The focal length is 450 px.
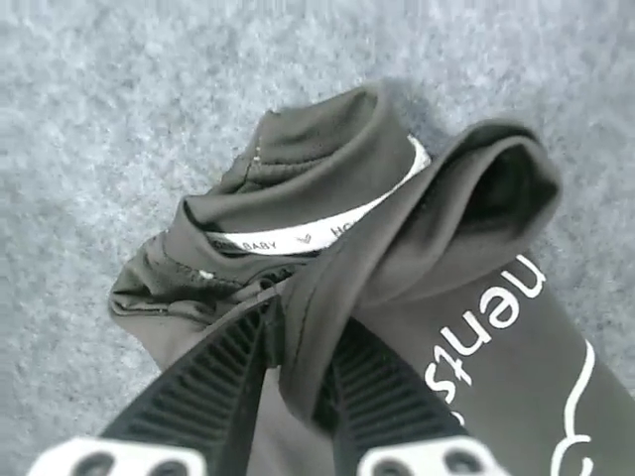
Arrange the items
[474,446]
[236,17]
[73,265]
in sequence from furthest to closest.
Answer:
[73,265] > [236,17] > [474,446]

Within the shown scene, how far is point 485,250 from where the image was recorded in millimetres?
127

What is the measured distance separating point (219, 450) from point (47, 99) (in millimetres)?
124

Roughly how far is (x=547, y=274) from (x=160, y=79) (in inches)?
5.91

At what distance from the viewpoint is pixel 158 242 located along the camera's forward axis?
0.492 feet

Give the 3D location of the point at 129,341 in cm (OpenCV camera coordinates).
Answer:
(-7.6, 4.0, 17.4)

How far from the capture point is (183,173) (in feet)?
0.493

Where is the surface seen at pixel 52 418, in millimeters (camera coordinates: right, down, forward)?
(-115, 76, 187)

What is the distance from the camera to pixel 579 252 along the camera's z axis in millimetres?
164

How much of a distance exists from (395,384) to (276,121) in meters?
0.086

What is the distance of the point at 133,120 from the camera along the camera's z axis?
14.4 cm

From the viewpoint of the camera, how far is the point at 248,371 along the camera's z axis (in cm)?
10.0

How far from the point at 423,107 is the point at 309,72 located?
0.038 metres

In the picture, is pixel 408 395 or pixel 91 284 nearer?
pixel 408 395

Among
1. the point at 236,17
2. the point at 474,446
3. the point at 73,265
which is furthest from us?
the point at 73,265

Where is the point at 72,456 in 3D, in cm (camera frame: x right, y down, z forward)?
(-4.0, 3.4, 7.0)

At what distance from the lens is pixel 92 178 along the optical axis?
151 millimetres

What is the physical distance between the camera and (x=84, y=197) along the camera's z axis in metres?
0.153

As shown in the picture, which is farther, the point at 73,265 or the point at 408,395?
the point at 73,265

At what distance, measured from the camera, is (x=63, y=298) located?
167 mm

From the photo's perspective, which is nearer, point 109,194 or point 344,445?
point 344,445

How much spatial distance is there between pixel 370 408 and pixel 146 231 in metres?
0.106

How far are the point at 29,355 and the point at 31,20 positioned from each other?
12.3 cm
